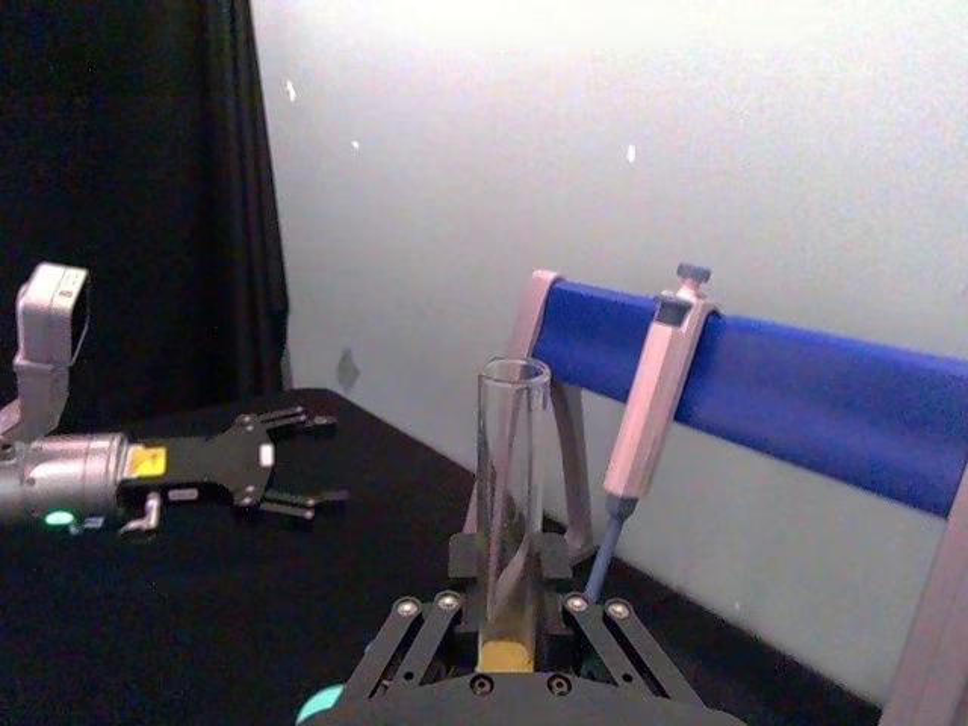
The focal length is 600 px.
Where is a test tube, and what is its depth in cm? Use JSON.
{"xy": [508, 499], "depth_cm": 13.4}
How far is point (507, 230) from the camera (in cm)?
60.4
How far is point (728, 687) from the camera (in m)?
0.414
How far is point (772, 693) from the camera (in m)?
0.410
